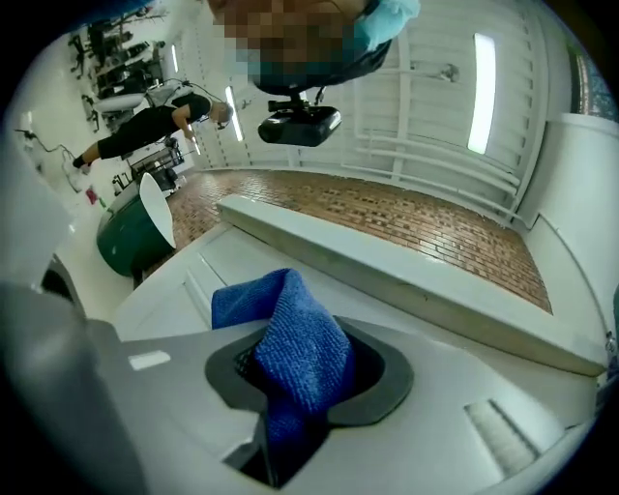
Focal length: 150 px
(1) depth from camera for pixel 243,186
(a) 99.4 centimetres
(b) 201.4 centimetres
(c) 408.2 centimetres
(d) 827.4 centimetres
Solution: b
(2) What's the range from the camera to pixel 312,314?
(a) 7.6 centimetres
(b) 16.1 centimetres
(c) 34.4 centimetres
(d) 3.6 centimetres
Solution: a
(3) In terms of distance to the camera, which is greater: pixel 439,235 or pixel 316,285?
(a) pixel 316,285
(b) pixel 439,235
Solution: b
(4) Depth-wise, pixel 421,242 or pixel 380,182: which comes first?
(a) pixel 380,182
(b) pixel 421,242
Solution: b
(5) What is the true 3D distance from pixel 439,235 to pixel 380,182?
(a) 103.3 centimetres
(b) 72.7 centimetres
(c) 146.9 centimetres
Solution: a
